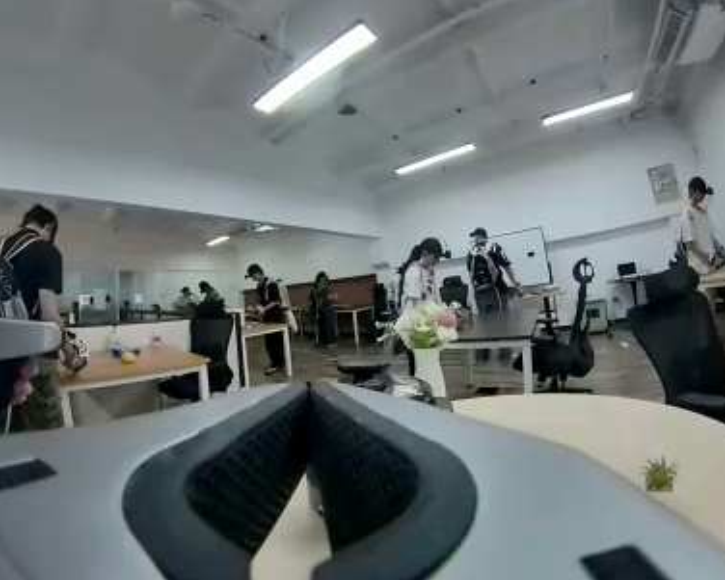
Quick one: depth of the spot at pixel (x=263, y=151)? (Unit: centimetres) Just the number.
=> 376.6
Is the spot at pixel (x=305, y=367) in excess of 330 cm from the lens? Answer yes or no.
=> Yes.
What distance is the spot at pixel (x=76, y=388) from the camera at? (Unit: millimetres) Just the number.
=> 1136
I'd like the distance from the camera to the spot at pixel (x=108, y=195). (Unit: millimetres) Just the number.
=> 2099
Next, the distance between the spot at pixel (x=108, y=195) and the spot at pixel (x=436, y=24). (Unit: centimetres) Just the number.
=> 385.4
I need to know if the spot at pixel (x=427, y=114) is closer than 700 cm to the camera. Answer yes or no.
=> Yes.
